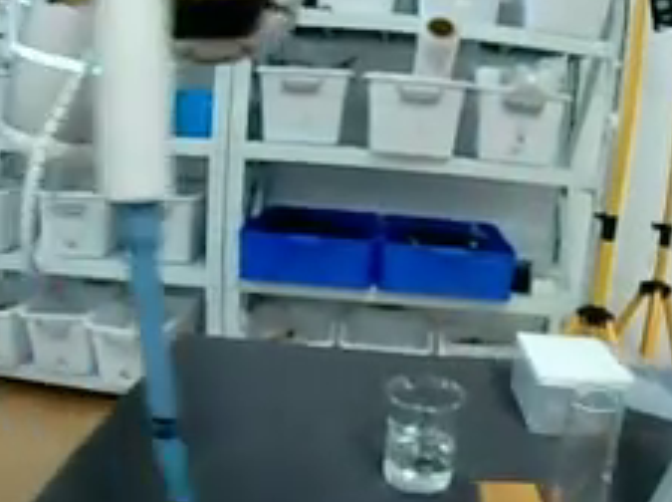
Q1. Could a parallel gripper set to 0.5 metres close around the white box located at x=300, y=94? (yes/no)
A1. yes

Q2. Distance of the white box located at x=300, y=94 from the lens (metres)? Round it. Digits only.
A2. 1.8

